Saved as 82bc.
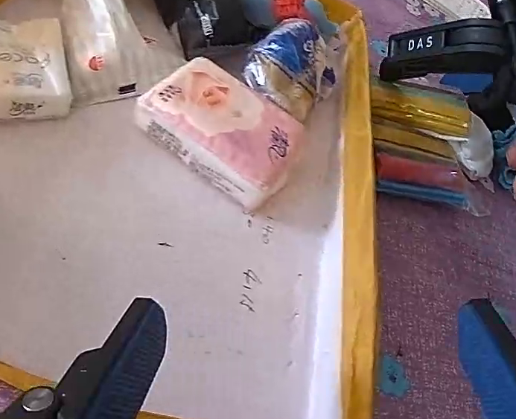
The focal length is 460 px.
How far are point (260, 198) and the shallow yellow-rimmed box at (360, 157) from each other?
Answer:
approximately 56 mm
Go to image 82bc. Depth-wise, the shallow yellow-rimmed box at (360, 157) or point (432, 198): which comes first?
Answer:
the shallow yellow-rimmed box at (360, 157)
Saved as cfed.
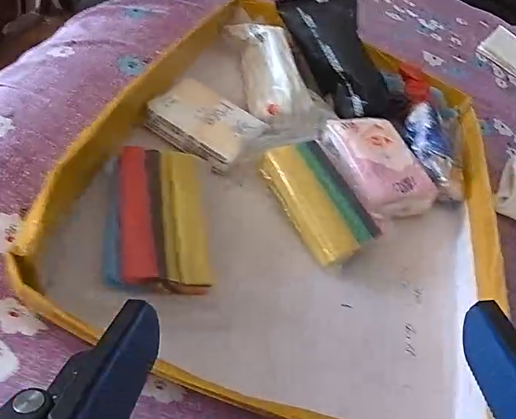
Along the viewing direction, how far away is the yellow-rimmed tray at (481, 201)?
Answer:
approximately 283 mm
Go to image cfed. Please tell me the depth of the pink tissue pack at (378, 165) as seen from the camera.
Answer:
approximately 287 mm
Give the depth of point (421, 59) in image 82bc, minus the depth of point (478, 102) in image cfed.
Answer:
-220 mm
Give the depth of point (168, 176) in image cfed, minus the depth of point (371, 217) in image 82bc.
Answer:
45 mm
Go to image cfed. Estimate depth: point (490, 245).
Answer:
approximately 251 mm
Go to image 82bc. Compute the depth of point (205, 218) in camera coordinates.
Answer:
approximately 208 mm
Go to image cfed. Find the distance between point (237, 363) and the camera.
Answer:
approximately 199 mm
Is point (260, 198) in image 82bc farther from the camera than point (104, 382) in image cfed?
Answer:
yes
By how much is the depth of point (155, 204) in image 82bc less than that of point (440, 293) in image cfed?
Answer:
59 mm
